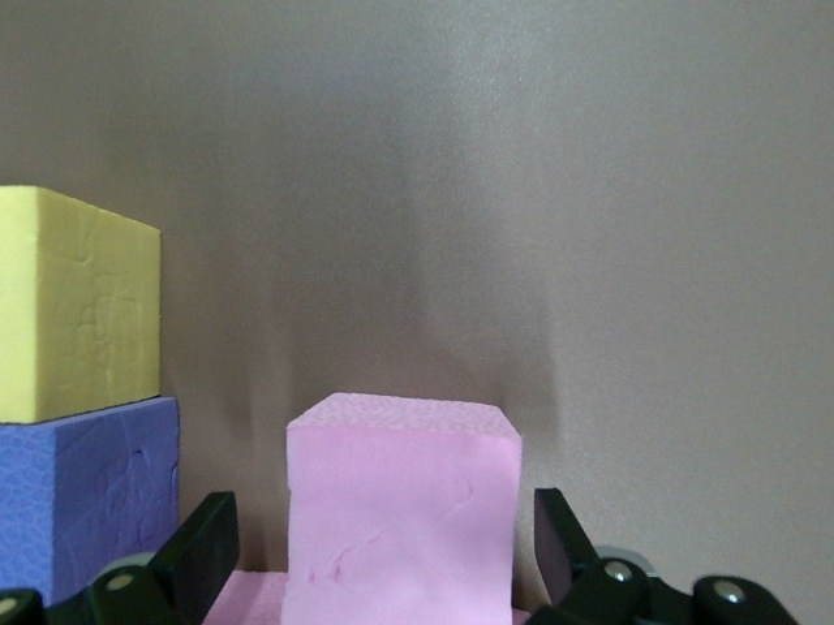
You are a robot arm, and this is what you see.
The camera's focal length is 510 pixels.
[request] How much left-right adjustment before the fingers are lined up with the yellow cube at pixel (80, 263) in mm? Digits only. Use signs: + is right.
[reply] -91
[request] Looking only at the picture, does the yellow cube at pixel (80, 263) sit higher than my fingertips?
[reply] yes
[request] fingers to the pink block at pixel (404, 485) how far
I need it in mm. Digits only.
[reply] 43
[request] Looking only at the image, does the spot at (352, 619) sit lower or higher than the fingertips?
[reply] lower
